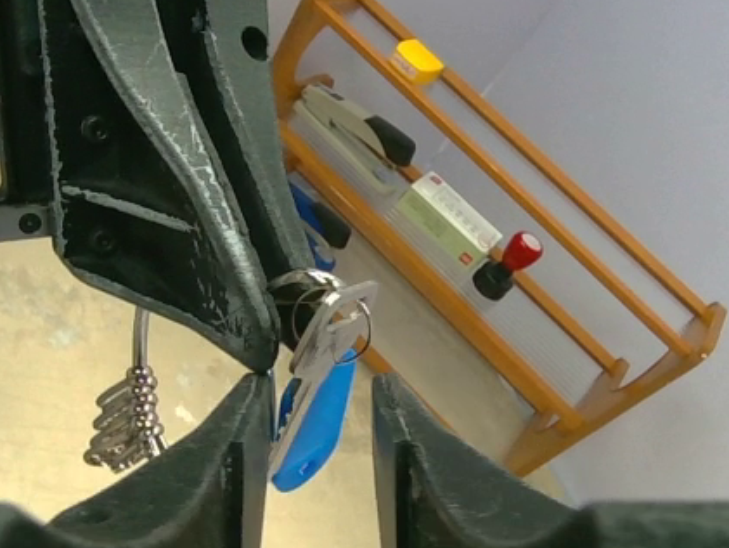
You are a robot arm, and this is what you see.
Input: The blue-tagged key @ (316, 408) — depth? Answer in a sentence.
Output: In this image, the depth of the blue-tagged key @ (316, 408) is roughly 0.148 m.
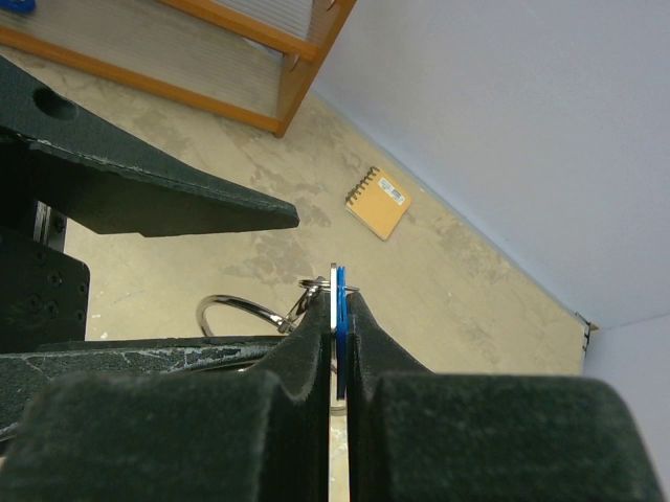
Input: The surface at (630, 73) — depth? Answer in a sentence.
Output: In this image, the depth of the surface at (630, 73) is roughly 0.489 m.
